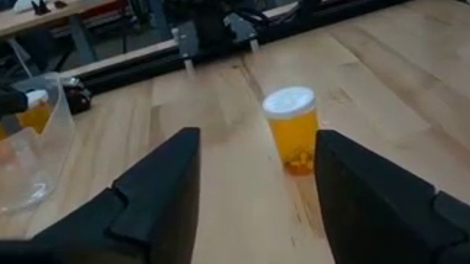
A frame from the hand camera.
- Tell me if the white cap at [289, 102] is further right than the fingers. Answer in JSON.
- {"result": true}
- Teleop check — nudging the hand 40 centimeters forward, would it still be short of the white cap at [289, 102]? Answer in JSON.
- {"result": false}
